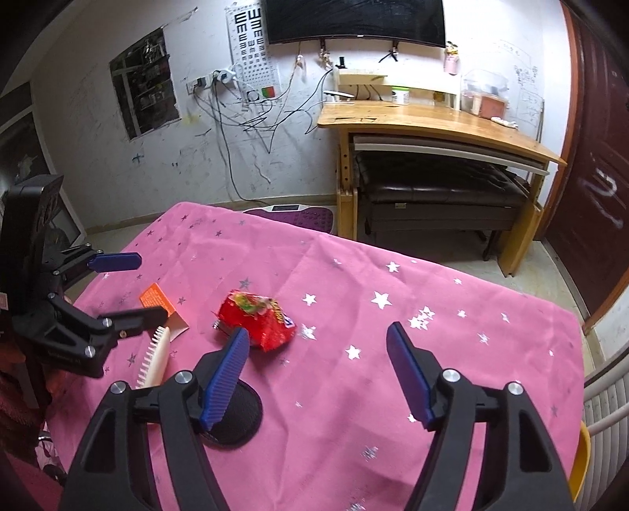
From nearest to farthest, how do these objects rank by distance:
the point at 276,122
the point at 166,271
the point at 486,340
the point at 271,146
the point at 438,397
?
1. the point at 438,397
2. the point at 486,340
3. the point at 166,271
4. the point at 276,122
5. the point at 271,146

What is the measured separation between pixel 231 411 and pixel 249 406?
0.041ft

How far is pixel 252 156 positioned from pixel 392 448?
1.644 metres

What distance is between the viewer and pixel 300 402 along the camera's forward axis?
0.139m

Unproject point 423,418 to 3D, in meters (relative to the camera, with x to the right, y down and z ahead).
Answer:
(0.036, 0.050, 0.063)

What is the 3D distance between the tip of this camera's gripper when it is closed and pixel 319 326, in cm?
4.9

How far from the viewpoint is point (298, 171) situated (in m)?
1.499

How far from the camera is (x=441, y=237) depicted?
131.8 centimetres

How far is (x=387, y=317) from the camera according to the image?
17.7cm

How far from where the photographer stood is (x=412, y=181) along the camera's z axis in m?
0.889

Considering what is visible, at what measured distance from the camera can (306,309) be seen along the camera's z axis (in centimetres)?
18.9

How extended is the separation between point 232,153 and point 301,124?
510 millimetres

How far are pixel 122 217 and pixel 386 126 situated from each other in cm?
258.3

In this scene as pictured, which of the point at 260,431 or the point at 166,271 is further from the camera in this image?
the point at 166,271

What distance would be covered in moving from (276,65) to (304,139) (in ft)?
1.691

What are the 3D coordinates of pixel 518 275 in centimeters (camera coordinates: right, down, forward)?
(121.7, 4.6, 106.6)

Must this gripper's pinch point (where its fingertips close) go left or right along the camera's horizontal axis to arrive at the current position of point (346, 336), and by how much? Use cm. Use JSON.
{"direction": "right", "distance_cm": 2.1}

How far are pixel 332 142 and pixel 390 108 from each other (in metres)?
0.508

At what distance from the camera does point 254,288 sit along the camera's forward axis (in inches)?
8.26

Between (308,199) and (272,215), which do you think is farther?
(308,199)

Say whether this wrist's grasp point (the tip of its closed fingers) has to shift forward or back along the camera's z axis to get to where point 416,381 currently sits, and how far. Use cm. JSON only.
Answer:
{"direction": "back", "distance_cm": 5.3}

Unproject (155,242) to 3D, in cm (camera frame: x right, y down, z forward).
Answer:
(-22.4, -3.6, 28.3)

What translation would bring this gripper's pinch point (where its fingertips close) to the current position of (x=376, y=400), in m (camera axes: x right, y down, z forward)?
(0.038, 0.048, 0.005)

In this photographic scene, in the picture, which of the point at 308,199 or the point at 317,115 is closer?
the point at 317,115

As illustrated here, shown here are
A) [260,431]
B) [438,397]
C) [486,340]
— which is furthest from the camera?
[486,340]

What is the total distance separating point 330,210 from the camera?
143.1 cm

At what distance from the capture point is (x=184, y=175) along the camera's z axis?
1.562 m
